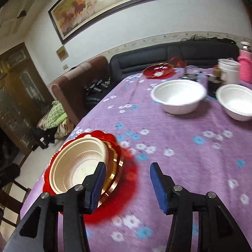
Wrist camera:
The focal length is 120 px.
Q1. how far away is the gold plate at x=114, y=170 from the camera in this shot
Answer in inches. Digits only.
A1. 7.5

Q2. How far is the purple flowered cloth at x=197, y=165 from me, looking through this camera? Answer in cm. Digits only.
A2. 17.8

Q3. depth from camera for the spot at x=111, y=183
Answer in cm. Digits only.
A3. 17.5

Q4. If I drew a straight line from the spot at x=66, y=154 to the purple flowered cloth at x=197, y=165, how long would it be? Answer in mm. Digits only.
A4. 284

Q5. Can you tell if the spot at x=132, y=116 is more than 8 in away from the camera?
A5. Yes.

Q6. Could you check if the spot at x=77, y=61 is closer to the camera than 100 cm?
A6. No.

